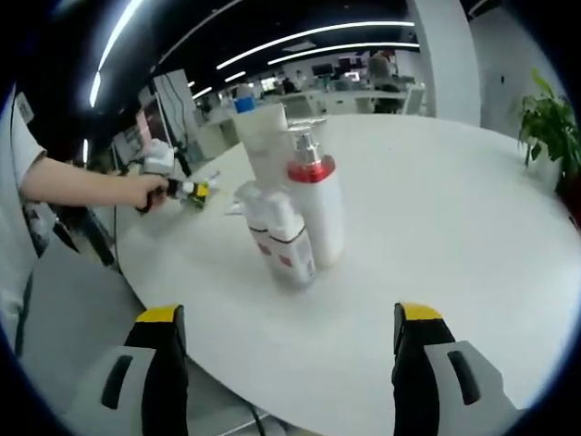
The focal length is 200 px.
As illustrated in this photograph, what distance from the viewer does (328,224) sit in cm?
19.2

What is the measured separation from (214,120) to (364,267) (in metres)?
3.61

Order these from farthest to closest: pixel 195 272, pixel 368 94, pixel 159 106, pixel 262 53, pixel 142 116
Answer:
pixel 262 53 > pixel 368 94 > pixel 142 116 > pixel 159 106 > pixel 195 272

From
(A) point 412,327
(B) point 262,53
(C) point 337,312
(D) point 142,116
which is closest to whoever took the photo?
(A) point 412,327

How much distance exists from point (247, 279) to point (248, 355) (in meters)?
0.11

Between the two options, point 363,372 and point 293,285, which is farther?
point 293,285

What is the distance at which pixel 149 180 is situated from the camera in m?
0.31

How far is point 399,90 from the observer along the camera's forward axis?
2.09 metres

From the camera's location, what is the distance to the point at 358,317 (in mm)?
176

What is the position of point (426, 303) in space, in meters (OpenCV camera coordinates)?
(0.148, 0.092, 0.160)

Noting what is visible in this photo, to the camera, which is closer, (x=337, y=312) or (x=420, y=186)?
(x=337, y=312)

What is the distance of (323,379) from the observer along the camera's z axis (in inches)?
5.18

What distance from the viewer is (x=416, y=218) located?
0.853 feet

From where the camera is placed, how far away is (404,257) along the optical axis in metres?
0.21

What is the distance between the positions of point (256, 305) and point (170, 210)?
44.1cm

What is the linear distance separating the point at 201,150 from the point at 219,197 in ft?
11.49

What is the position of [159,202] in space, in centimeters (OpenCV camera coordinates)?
(-28.9, -3.6, 36.3)

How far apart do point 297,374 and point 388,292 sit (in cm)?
12.8

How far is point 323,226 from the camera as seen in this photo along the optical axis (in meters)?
0.19

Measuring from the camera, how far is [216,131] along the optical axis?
3.16 m

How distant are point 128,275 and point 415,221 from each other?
56.7cm

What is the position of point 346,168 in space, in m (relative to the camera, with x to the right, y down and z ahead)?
(0.130, -0.115, 0.435)

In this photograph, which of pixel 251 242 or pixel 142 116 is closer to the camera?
pixel 251 242
